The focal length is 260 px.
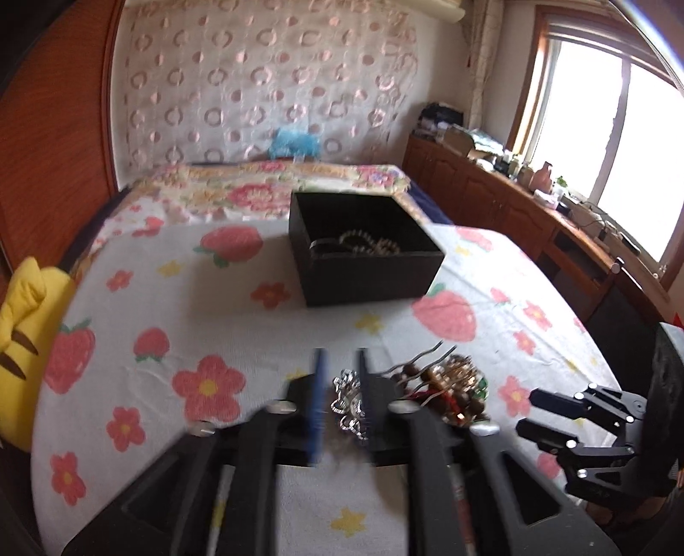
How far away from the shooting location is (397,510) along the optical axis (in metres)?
0.118

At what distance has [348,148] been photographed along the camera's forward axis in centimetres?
190.0

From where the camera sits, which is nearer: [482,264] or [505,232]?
[482,264]

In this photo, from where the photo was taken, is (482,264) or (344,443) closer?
(344,443)

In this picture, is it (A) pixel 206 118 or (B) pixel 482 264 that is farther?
(A) pixel 206 118

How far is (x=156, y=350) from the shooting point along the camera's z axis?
6.60 inches

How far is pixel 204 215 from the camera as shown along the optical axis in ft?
2.664

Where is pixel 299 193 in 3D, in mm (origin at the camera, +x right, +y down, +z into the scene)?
(-47, -107, 273)

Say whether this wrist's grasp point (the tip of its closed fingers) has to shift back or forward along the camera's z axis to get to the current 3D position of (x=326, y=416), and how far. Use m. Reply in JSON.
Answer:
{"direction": "forward", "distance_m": 0.032}

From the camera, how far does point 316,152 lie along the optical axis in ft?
5.862

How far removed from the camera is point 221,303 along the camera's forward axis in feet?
0.709

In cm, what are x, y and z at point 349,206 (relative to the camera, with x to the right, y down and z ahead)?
(1.0, -10.0, 30.2)

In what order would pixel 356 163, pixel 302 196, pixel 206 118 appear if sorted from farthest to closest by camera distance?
1. pixel 356 163
2. pixel 206 118
3. pixel 302 196

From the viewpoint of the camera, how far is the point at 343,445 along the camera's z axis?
0.148 meters

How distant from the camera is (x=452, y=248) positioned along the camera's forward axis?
0.358 m

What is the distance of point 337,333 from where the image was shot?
0.707 ft

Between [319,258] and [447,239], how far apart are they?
0.865ft

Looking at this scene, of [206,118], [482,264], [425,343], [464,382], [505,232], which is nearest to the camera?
[464,382]

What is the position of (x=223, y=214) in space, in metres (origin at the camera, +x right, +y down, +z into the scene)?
(-0.407, -0.263, 0.813)

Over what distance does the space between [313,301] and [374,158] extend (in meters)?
2.131

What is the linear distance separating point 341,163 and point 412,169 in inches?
23.88

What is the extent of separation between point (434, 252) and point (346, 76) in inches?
78.29

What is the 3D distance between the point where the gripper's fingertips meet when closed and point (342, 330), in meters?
0.088

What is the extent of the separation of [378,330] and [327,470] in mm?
125

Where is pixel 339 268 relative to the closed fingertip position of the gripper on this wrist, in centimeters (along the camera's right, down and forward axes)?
(-0.2, -5.2, 7.4)

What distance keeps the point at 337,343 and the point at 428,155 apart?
205.3 cm

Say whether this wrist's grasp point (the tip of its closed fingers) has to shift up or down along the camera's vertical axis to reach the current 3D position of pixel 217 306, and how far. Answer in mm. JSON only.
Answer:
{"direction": "up", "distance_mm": 21}
